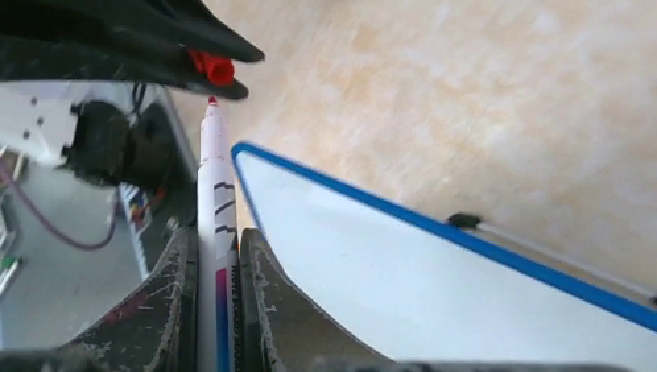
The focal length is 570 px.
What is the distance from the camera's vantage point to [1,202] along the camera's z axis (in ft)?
3.013

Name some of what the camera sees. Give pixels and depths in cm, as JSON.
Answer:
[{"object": "white marker", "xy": [215, 211], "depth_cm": 14.0}, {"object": "cap", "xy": [215, 69], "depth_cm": 22.4}]

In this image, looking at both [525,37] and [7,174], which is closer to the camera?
[525,37]

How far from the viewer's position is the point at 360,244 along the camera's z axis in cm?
32.4

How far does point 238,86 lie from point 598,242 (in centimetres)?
28.4

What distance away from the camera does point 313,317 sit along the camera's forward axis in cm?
8.8

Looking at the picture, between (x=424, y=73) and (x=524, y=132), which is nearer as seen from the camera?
(x=524, y=132)

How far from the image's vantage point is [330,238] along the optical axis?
1.134 feet

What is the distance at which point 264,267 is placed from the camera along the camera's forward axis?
0.109 metres

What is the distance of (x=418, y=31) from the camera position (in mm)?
526

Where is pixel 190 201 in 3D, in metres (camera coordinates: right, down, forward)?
(-0.160, 0.017, 0.643)

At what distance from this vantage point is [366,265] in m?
0.333

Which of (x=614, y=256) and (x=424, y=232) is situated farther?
(x=614, y=256)

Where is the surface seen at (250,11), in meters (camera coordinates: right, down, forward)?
(-0.095, -0.210, 0.672)

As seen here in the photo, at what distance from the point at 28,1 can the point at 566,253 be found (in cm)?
36.7

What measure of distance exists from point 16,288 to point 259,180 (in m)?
0.676

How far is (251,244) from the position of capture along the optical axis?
122 mm

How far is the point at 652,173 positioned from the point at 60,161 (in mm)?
508
